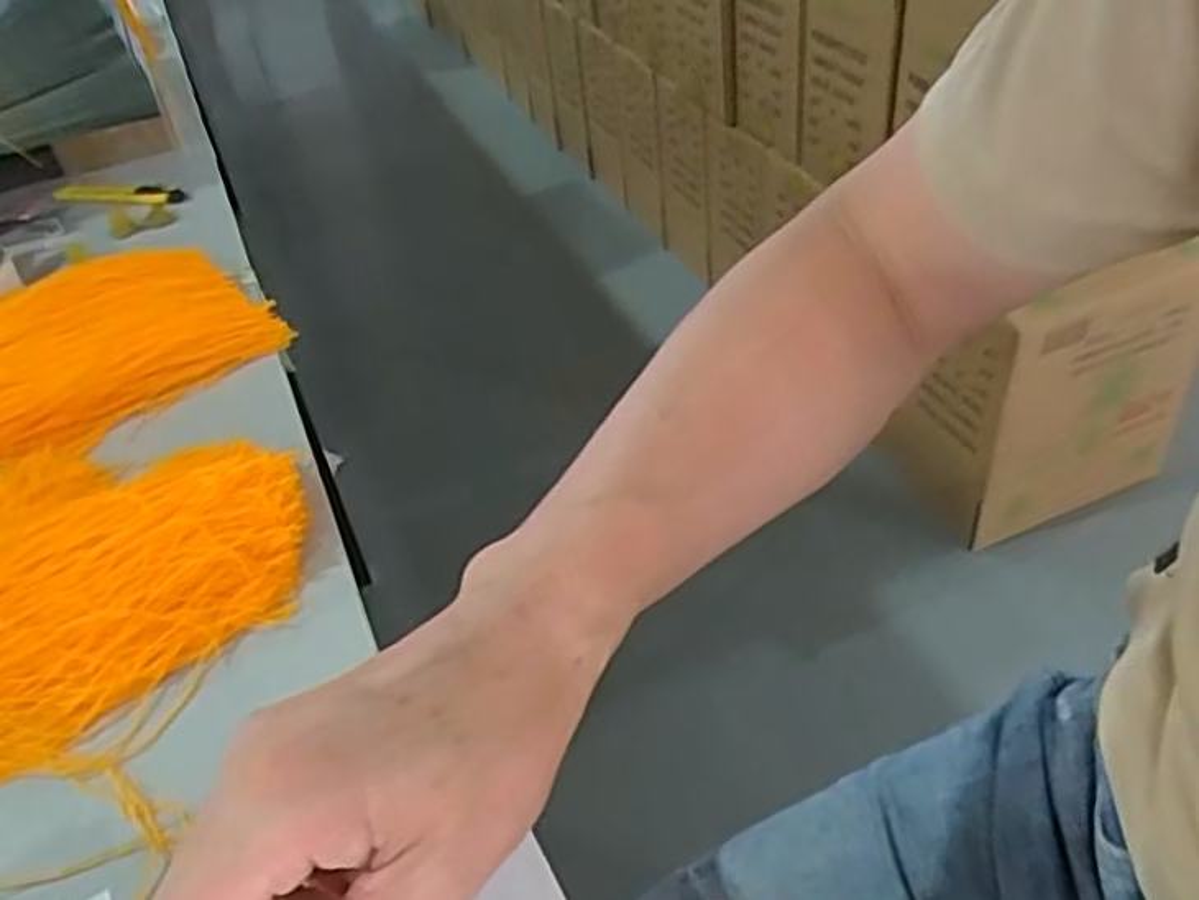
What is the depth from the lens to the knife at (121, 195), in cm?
83.2
